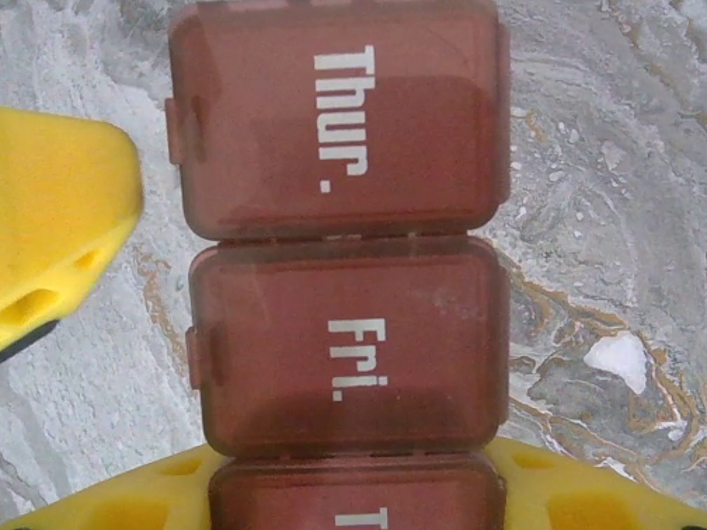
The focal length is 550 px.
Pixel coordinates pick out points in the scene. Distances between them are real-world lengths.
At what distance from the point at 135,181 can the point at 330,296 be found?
4.2 centimetres

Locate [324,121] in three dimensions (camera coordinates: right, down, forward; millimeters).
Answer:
(-3, -17, 63)

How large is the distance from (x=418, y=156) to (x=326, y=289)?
19mm

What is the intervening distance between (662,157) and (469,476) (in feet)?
0.577

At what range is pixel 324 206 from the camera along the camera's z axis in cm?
6.5

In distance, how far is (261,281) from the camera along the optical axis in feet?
0.221

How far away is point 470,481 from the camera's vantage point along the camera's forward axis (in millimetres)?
71

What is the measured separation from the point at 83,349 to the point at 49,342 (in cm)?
2.5

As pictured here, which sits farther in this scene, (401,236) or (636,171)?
(636,171)

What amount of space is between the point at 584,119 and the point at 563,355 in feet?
0.300

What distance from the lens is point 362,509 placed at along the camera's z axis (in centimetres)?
7.2

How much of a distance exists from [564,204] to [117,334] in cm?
22.1

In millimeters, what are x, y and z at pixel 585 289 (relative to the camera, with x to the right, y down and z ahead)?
(86, 9, 202)

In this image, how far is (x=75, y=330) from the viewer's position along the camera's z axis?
289 mm

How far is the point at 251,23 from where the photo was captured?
2.45 inches

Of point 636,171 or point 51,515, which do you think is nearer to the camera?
point 51,515

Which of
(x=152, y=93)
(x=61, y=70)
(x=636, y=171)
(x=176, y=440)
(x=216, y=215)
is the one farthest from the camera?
(x=61, y=70)

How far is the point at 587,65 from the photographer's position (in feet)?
0.707

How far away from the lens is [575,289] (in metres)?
0.203

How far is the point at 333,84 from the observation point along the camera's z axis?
63 millimetres

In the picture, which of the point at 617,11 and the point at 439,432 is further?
the point at 617,11

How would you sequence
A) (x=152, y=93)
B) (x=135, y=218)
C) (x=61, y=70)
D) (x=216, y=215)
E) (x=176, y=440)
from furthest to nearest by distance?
(x=61, y=70) > (x=152, y=93) > (x=176, y=440) > (x=135, y=218) > (x=216, y=215)

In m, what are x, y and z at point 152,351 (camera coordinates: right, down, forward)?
(-0.099, 0.042, 0.268)
